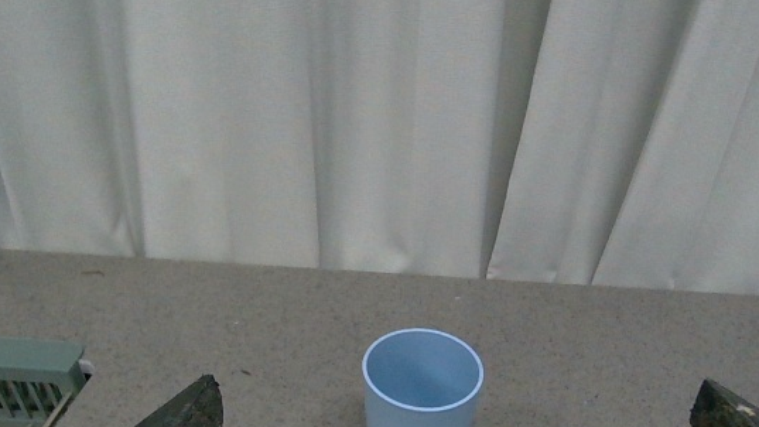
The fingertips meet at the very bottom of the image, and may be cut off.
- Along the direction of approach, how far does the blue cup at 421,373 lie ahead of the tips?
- 10.0 in from the fingertips.
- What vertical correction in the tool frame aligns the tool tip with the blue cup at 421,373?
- Move the gripper 7.5 in down.
